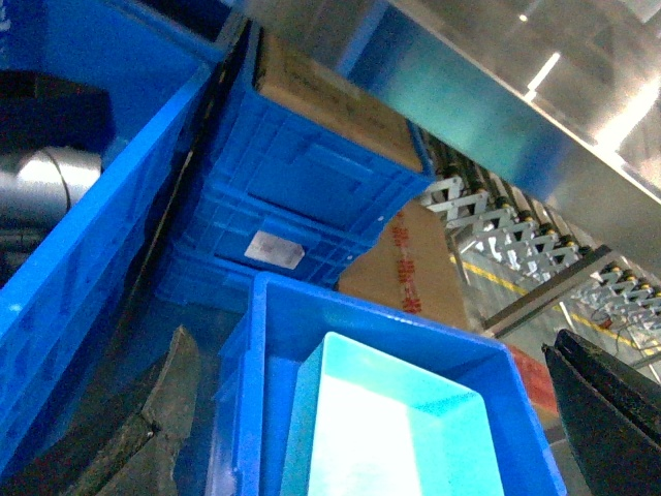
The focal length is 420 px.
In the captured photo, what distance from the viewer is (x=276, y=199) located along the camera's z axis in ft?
2.11

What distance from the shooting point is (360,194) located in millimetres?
654

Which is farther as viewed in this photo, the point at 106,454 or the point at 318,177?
the point at 318,177

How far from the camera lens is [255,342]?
0.45 m

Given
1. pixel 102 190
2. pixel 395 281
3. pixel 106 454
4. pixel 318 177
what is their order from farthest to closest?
pixel 395 281 > pixel 318 177 > pixel 102 190 > pixel 106 454

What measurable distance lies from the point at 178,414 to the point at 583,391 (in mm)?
85

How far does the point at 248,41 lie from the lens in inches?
23.55

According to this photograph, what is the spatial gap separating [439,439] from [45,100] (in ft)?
2.36

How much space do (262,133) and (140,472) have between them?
20.94 inches

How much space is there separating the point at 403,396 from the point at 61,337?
0.51 metres

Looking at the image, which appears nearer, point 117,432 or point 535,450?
point 117,432

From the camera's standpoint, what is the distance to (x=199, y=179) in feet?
2.08

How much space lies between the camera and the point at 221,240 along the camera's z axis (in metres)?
0.70

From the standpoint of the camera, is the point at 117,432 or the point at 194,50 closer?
the point at 117,432

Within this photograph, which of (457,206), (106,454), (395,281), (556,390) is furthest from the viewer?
(457,206)

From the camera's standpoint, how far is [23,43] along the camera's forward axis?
462 mm

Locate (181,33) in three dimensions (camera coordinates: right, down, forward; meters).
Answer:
(-0.191, -0.270, 0.500)

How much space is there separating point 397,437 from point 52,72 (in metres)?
0.70

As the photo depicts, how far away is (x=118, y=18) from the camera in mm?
469

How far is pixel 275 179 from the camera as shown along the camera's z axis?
2.016ft

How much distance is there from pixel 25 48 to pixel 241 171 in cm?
27.2

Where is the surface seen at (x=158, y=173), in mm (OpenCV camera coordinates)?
(-215, -100, 494)

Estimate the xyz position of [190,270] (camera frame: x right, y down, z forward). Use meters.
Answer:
(-0.264, 0.023, 0.735)
